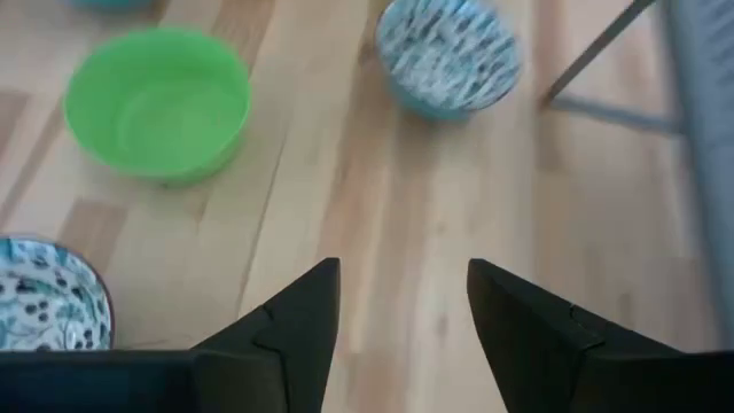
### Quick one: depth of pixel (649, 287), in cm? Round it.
About 31 cm

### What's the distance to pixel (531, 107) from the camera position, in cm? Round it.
About 36 cm

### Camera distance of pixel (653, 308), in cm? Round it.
About 30 cm

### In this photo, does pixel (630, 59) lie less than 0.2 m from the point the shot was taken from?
No

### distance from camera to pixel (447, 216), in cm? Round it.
About 30 cm

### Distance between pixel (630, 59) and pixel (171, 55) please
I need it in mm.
About 453 mm

